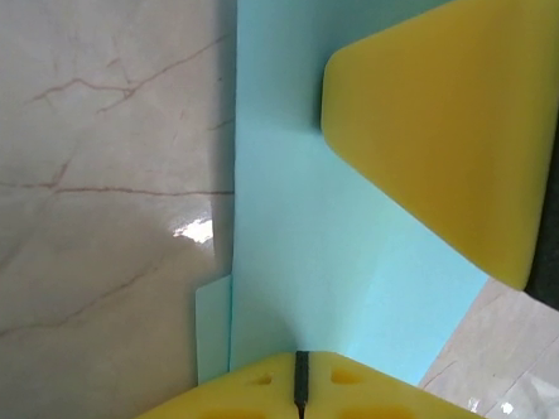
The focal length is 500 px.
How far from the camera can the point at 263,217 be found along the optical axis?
79 millimetres

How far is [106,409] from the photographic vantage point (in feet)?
0.233

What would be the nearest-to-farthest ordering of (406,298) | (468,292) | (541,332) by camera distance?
(406,298) → (468,292) → (541,332)

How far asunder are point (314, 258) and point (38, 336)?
0.046 meters

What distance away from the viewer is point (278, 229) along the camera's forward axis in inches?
3.22

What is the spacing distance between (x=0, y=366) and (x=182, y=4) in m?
0.049

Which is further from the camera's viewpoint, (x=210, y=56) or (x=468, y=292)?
(x=468, y=292)

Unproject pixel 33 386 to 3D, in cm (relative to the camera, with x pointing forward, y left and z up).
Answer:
(6.3, 3.1, -2.2)

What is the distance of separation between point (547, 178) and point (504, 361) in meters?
0.145

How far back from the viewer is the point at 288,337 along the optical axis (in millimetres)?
91

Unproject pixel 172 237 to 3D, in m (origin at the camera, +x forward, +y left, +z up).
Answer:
(0.070, 0.015, -0.004)

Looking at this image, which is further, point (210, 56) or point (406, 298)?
point (406, 298)

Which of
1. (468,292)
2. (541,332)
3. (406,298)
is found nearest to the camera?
(406,298)

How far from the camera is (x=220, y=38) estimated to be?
66 millimetres

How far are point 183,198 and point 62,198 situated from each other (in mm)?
16

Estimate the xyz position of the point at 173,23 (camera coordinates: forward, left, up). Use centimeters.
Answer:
(6.2, 1.3, 2.3)

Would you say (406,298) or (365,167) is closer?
(365,167)

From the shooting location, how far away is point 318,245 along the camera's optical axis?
89 mm

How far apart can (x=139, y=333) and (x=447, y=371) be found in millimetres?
101

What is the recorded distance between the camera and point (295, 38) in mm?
74

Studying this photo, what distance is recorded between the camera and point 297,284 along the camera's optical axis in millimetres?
89

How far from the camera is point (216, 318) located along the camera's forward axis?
0.079m
